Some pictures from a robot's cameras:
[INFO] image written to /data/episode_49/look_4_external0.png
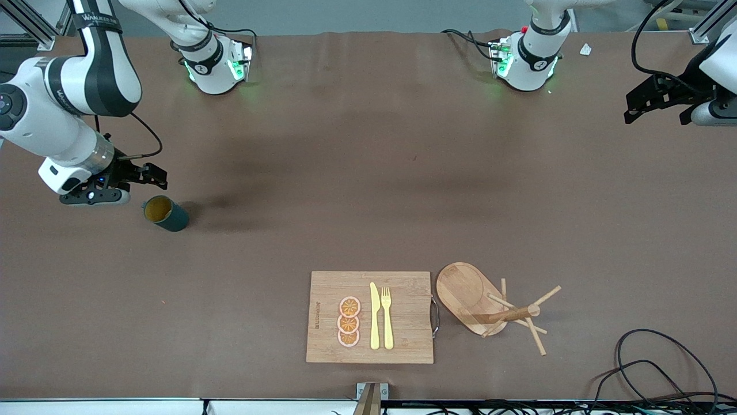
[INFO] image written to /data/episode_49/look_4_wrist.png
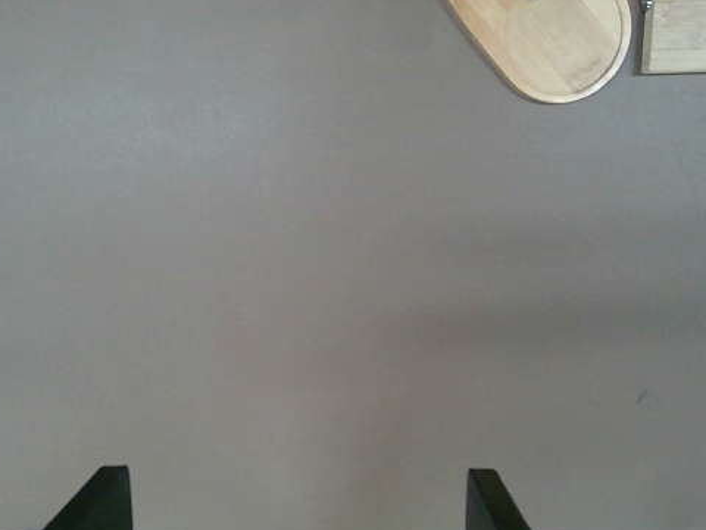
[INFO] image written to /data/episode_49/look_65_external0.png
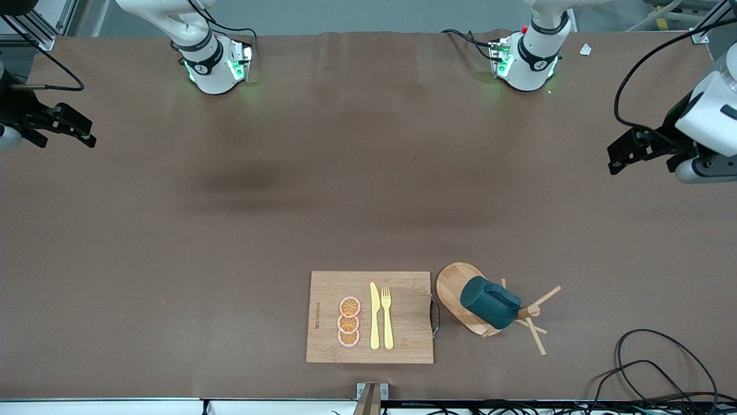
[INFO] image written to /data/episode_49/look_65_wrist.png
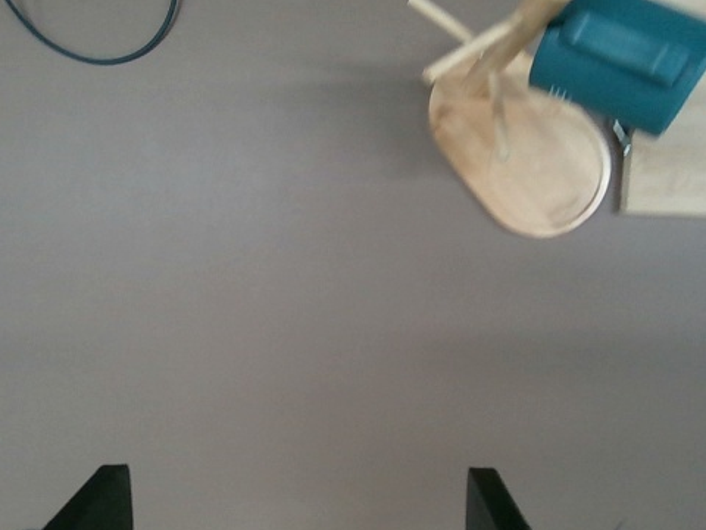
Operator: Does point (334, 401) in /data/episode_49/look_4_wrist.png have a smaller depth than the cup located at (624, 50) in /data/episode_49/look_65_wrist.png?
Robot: no
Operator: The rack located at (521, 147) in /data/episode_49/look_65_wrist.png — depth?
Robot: 61.1 centimeters
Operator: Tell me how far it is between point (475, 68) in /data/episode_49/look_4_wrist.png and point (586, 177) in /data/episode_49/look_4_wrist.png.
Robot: 16.7 centimeters
